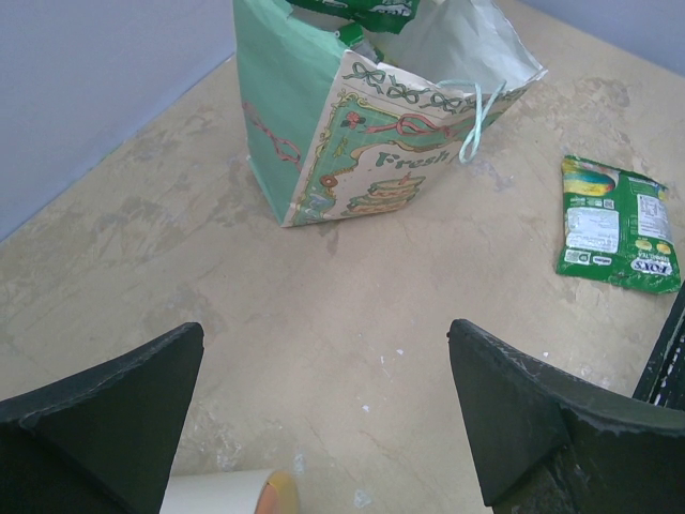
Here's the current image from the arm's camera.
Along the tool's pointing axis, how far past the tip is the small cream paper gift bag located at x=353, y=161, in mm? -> 259 millimeters.
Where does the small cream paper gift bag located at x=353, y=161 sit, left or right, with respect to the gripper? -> Right.
